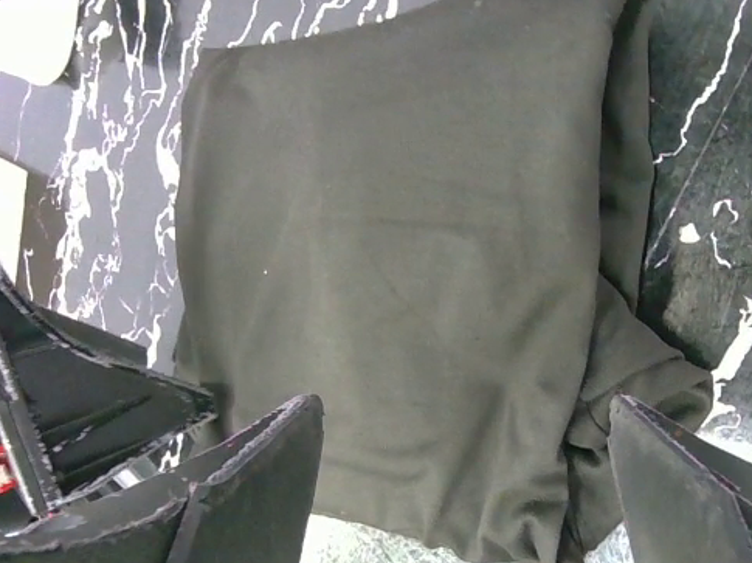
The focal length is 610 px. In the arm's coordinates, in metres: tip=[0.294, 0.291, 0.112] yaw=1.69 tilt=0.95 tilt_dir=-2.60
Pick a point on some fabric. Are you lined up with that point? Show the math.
Fabric: pixel (411, 205)
Going straight down, the gripper lands at: (556, 384)
Offset right in the image ≈ -0.049 m
Offset up in the image ≈ 0.062 m
Image right, in the arm's axes = (cos(yaw), sin(yaw)) = (cos(1.69), sin(1.69)) = (-0.119, 0.993)
Image up, in the arm's axes = (-sin(yaw), cos(yaw)) = (-0.993, -0.119)
Move = offset right × image right + offset up × image up = -0.049 × (-0.119, 0.993) + 0.062 × (-0.993, -0.119) = (-0.056, -0.056) m
Goal = tip + move = (0.294, 0.291) + (-0.056, -0.056) = (0.238, 0.235) m
Length of the move = √((-0.056)² + (-0.056)²) = 0.079 m
Lined up (within 0.02 m)? 0.079 ≥ 0.02, so no
